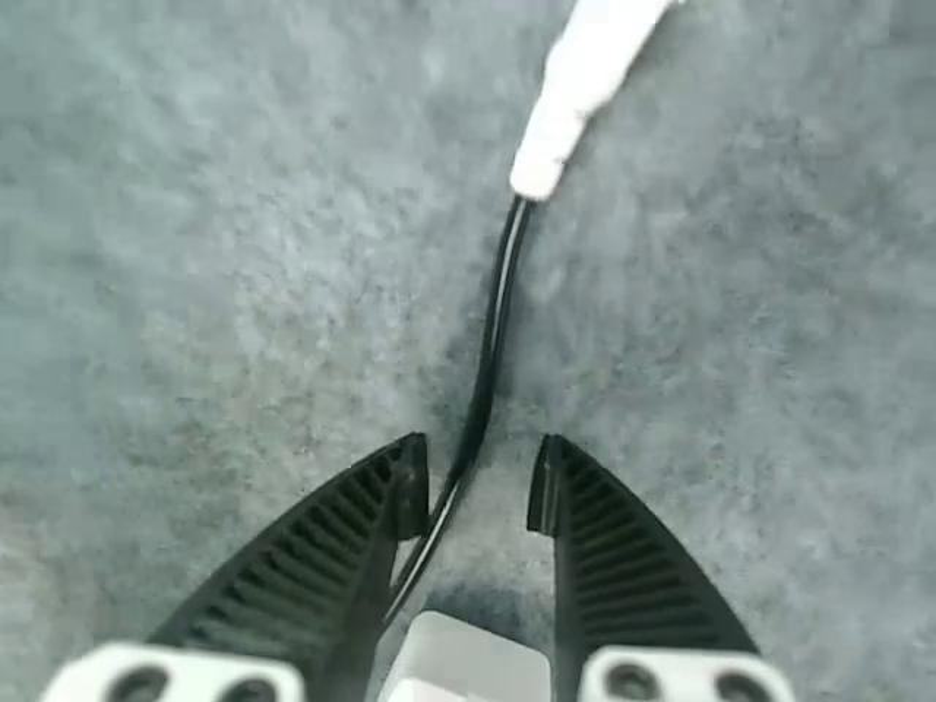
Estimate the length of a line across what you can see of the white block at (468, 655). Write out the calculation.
Real size ≈ 3.0 cm
Endpoints: (398, 655), (544, 655)
Apparent size = 544 - 398 = 146 px
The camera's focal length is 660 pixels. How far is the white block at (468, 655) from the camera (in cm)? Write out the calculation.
Distance from the camera = focal length × real size / apparent size = 660 × 3.0 / 146 = 13.6 cm
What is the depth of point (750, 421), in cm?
12.3
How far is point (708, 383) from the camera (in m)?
0.122
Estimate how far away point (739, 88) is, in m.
0.106
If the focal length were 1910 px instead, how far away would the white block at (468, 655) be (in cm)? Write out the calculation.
Distance from the camera = focal length × real size / apparent size = 1910 × 3.0 / 146 = 39.2 cm
